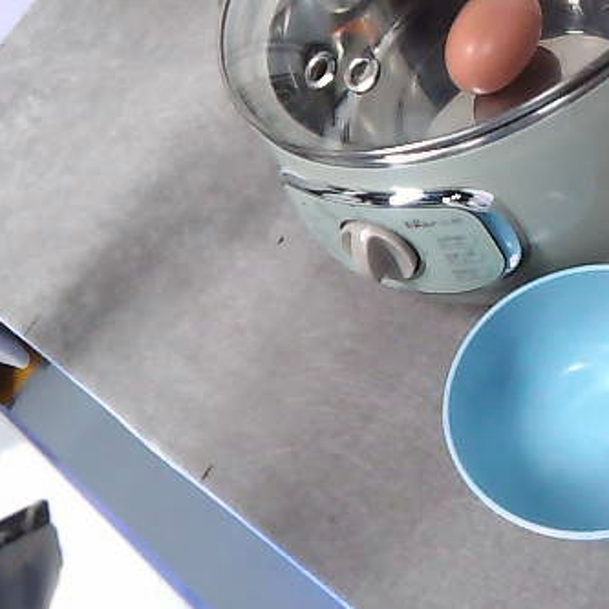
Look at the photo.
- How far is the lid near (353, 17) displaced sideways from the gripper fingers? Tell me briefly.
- For the lid near (353, 17): 0.003 m right.
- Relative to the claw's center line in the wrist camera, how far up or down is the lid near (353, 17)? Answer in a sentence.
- The lid near (353, 17) is 0.085 m up.
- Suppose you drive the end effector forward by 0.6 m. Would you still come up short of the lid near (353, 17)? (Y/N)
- N
